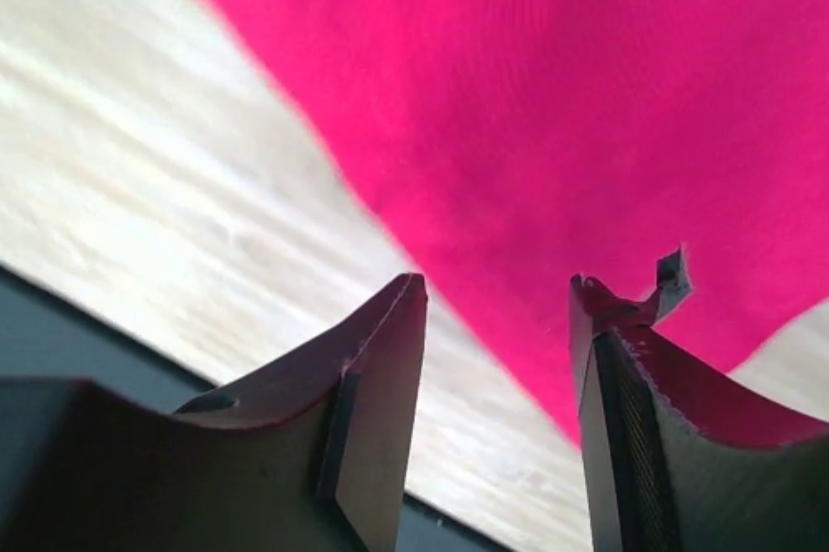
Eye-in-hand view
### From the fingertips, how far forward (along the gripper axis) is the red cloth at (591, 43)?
53 millimetres or so.

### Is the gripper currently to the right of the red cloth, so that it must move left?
No.

